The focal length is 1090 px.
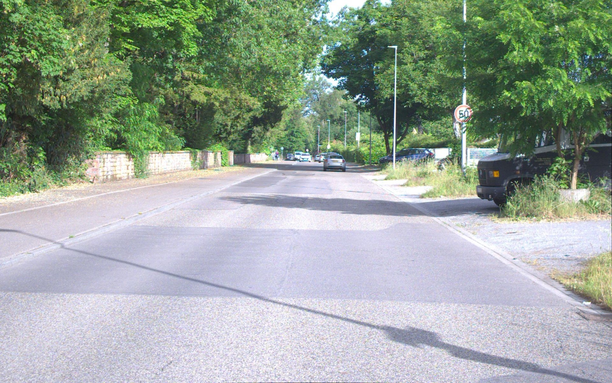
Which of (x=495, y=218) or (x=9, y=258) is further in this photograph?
(x=495, y=218)

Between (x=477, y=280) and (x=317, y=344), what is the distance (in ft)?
15.5

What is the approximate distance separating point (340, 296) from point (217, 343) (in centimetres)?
286

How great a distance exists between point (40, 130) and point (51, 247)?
18.9 meters

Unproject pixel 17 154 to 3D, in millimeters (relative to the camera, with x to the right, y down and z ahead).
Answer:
(-7727, -872, 29447)

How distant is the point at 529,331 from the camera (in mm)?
9241

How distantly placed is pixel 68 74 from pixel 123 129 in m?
18.1

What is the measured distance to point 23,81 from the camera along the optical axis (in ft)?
89.2

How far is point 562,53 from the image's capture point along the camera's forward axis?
69.8 feet

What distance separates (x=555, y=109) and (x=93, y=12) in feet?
45.5

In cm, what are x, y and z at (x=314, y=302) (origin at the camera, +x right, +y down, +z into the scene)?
(10, 111, 1065)

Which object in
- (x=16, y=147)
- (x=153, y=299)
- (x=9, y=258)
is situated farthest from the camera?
(x=16, y=147)

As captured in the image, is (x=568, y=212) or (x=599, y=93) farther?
(x=568, y=212)

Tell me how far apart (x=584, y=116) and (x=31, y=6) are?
11.7 m

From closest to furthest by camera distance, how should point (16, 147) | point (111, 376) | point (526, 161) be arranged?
point (111, 376) → point (526, 161) → point (16, 147)

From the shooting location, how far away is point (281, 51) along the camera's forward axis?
198 ft

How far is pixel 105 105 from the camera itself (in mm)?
32039

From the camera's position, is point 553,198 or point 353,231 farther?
point 553,198

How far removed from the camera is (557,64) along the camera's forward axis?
834 inches

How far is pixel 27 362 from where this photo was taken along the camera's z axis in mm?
7524

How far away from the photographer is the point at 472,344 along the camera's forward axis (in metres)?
8.50

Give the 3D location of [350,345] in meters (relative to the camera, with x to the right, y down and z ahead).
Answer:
(0.36, 1.20, 8.39)

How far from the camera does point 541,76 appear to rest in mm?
21838
